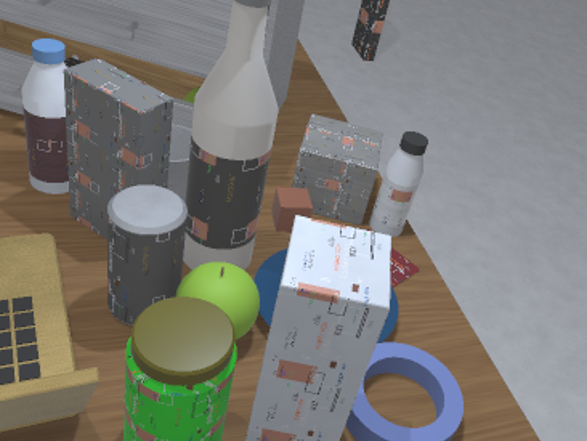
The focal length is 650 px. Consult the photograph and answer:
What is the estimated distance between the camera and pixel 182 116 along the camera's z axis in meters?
0.78

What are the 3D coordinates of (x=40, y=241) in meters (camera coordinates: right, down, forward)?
(-0.250, 0.021, 0.668)

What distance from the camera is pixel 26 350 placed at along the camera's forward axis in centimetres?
56.6

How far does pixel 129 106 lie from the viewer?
0.58 metres

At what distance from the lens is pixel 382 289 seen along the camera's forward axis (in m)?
0.41

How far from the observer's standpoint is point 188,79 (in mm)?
954

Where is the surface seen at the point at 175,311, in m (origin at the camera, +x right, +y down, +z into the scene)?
(-0.083, 0.065, 0.470)

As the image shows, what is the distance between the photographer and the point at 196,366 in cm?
43.6

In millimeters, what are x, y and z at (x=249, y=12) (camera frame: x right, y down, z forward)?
(-35, -169, 530)

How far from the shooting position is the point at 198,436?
479 millimetres

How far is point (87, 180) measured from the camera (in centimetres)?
67.1

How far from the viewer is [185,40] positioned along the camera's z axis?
2.575 ft
